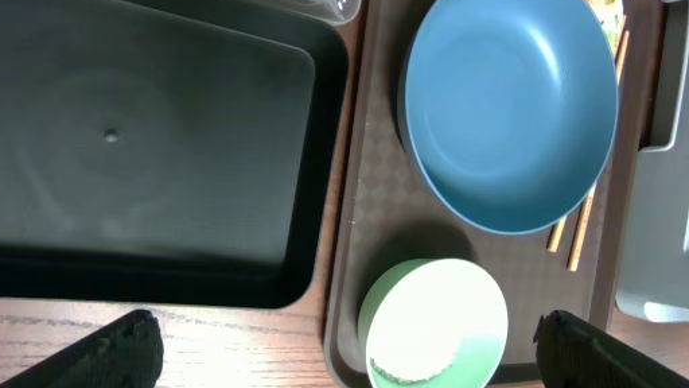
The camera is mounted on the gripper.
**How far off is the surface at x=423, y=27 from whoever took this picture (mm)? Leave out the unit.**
303

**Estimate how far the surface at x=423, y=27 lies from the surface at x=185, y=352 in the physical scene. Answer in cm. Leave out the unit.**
27.8

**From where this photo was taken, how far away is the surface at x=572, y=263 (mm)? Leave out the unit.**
417

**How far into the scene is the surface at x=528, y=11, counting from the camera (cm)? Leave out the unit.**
35.2

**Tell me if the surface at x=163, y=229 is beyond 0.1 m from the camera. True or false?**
True.

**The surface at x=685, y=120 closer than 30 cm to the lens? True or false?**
False.

